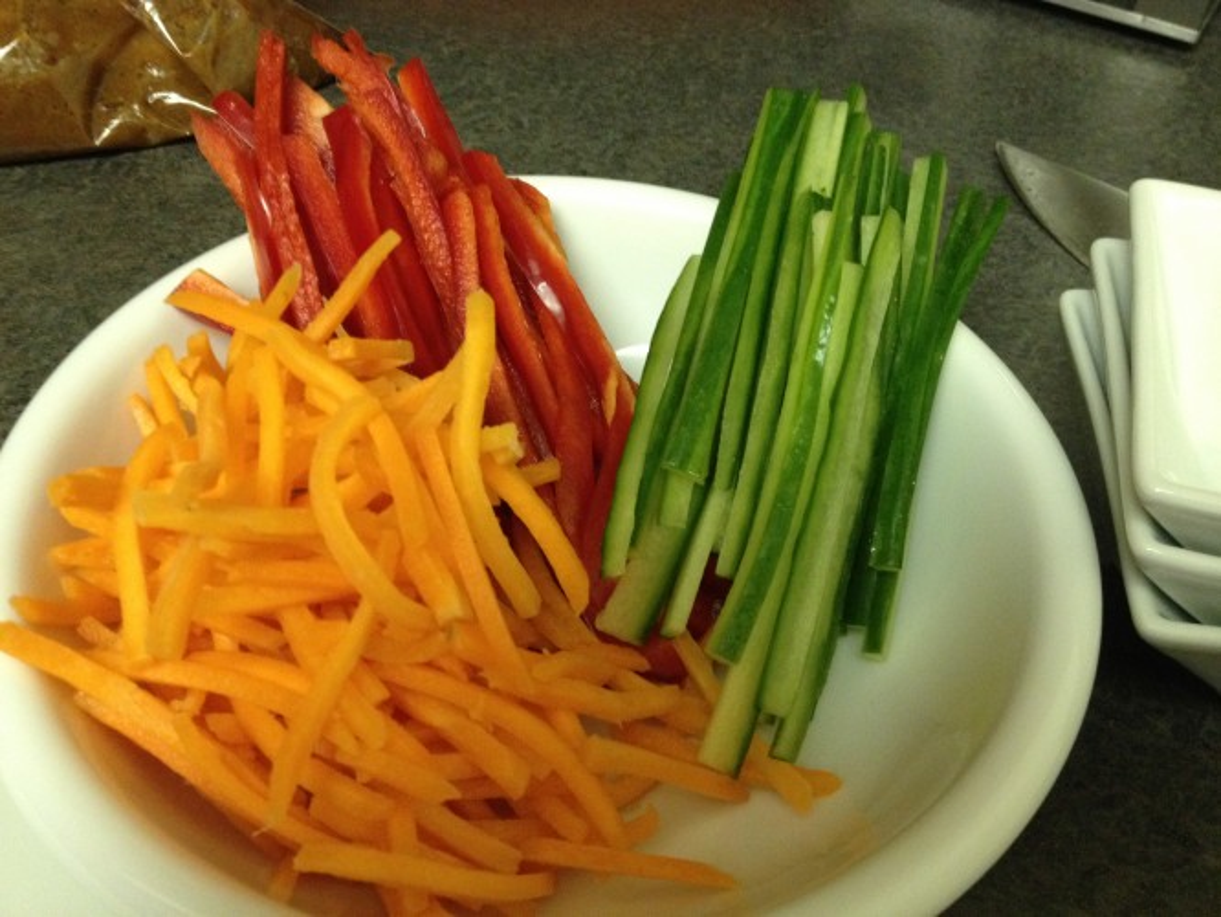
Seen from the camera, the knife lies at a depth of 43.2 cm.
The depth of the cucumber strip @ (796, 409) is 30.3 cm.
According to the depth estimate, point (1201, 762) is 31.7 cm from the camera.
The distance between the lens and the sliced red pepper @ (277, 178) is 32.5 cm.
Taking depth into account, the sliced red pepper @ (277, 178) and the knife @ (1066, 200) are 20.9 cm apart.
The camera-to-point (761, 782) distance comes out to 29.6 cm.
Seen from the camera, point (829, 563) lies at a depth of 29.9 cm.
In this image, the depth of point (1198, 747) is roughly 31.9 cm.
